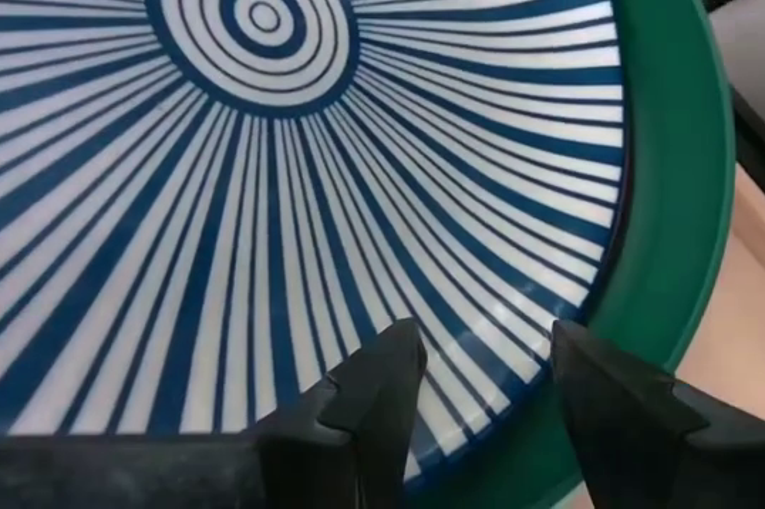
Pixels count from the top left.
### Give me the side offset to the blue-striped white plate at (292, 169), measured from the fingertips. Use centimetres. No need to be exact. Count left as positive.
5

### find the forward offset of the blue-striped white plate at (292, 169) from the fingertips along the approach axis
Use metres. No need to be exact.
0.03

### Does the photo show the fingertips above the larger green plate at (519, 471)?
yes

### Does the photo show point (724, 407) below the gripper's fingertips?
yes

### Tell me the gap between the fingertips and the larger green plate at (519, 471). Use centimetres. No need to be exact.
3

